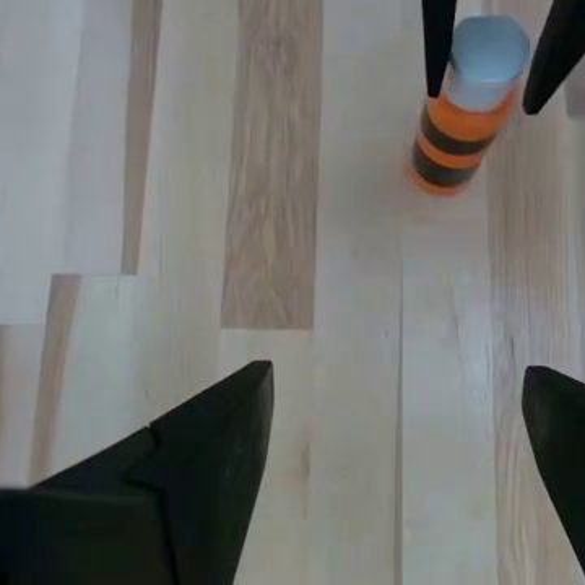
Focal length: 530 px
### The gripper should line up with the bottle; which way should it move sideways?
Right.

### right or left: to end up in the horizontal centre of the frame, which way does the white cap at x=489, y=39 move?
Left.

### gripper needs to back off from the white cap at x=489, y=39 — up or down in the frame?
Down.

